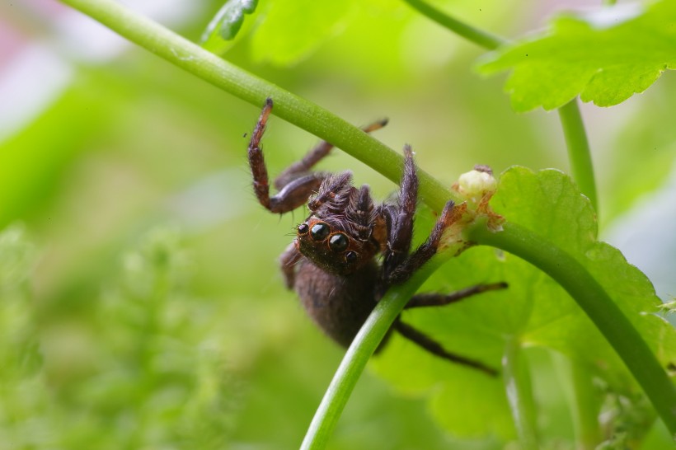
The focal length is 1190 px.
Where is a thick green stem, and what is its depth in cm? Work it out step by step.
Pixel: (362, 355)
Opposite edges: (302, 449), (446, 251)
Size in the image = √((446 - 302)² + (449 - 251)²) = 245 px
True size ≈ 1.0 cm
Depth = focal length · true size / size in the image = 1190 · 1.0 / 245 = 4.9 cm
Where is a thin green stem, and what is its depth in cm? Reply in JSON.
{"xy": [579, 150], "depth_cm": 5.7}
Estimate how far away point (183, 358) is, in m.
0.071
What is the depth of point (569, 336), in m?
0.058
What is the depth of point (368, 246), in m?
0.065
